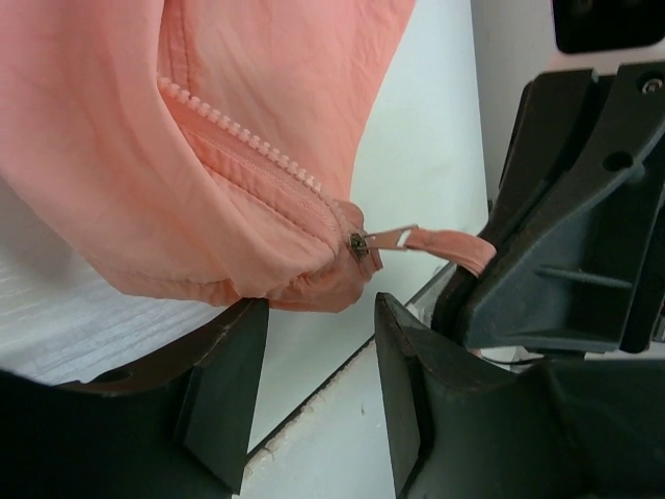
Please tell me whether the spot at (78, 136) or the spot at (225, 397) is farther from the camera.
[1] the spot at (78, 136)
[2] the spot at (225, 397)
1
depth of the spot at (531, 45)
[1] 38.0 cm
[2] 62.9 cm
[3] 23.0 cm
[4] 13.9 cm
2
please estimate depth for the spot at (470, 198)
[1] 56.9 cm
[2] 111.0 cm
1
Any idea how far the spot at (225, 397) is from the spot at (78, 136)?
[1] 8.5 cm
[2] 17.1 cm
1
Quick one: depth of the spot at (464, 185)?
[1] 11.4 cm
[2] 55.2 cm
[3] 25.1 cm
2
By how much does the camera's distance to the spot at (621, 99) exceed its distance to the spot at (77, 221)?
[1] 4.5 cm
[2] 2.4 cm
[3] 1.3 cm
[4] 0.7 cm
2
